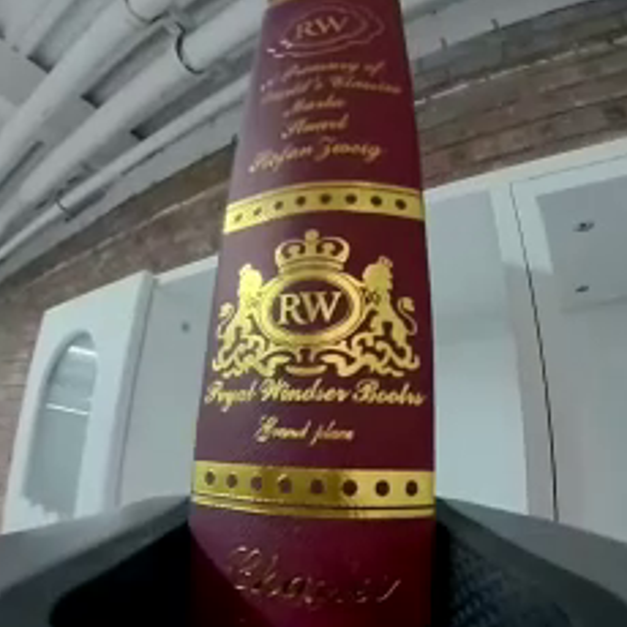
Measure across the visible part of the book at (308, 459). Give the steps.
True size ≈ 4.9 cm
Edges: (195, 452), (435, 468)
Size in the image = √((435 − 195)² + (468 − 452)²) = 241 px
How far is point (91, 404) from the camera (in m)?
0.449
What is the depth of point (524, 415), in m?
0.233
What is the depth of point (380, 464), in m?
0.074
